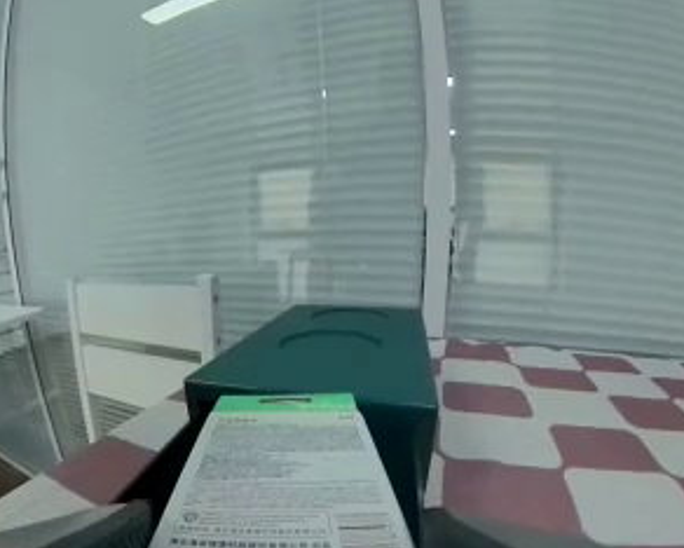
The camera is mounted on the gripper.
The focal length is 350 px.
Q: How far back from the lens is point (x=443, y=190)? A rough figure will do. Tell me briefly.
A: Looks like 49 cm.
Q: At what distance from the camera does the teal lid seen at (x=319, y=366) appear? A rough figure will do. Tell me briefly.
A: Maybe 22 cm.
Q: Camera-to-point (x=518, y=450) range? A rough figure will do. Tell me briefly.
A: About 23 cm from the camera.
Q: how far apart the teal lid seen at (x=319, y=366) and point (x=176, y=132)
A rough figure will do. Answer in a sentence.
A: The distance is about 55 cm.
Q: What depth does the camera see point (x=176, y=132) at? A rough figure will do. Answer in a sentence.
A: It's about 58 cm away.
